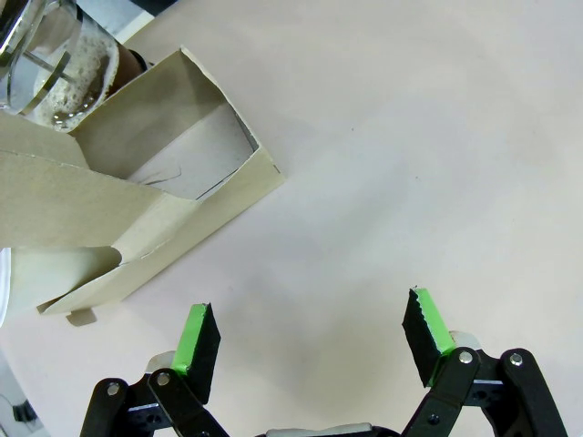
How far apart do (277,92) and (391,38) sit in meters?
0.11

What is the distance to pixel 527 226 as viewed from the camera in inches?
8.41

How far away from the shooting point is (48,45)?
143mm

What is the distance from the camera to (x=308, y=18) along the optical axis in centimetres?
24.8

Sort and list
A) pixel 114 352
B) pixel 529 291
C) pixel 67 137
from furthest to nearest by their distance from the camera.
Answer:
pixel 114 352 > pixel 529 291 > pixel 67 137

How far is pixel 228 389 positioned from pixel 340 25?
0.31 meters

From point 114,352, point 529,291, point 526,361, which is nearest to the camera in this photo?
point 526,361

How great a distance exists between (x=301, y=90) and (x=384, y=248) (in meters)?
0.14

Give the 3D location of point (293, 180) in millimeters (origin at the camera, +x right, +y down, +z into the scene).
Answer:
(2, -31, 242)

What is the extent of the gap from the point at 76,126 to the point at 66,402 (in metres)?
0.30

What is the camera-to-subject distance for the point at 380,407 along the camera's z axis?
8.78 inches

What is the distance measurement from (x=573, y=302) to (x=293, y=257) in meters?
0.25

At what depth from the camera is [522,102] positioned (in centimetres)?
21.8

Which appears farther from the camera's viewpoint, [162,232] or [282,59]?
[282,59]

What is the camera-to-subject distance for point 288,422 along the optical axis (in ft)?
0.76

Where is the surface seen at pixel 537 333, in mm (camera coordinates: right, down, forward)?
(202, 90, 207)

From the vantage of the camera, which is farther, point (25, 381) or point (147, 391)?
point (25, 381)

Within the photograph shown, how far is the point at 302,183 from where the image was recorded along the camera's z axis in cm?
24.1

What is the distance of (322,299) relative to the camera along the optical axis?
0.23 meters

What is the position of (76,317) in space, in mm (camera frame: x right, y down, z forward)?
(-208, 91, 265)

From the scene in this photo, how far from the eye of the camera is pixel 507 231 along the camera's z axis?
21.6 cm

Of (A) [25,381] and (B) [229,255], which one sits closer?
(B) [229,255]

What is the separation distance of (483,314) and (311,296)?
0.13 meters
